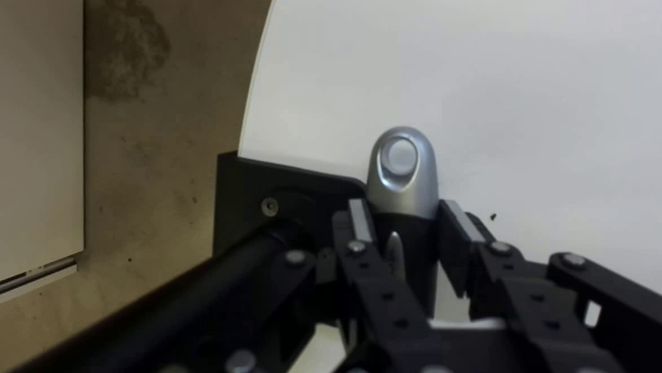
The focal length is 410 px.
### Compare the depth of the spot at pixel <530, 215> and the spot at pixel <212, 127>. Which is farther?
I'd go with the spot at pixel <212, 127>.

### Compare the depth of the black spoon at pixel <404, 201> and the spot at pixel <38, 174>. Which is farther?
I'd go with the spot at pixel <38, 174>.

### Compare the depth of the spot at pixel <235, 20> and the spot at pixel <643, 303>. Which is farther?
I'd go with the spot at pixel <235, 20>.

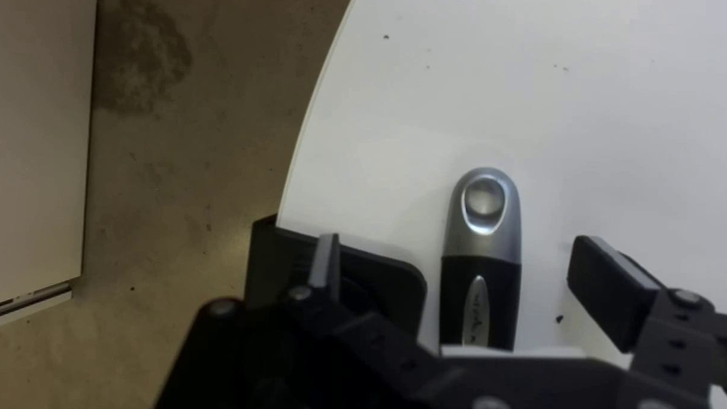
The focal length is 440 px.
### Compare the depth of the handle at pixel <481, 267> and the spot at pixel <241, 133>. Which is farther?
I'd go with the spot at pixel <241, 133>.

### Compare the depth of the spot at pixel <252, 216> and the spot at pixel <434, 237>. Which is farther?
I'd go with the spot at pixel <252, 216>.

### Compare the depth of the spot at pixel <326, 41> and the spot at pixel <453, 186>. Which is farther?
I'd go with the spot at pixel <326, 41>.

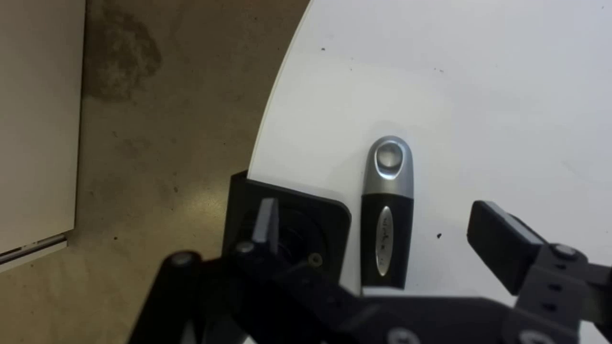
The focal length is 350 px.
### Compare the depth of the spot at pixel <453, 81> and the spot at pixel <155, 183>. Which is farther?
I'd go with the spot at pixel <155, 183>.

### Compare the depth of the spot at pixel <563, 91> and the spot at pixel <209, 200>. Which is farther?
I'd go with the spot at pixel <209, 200>.

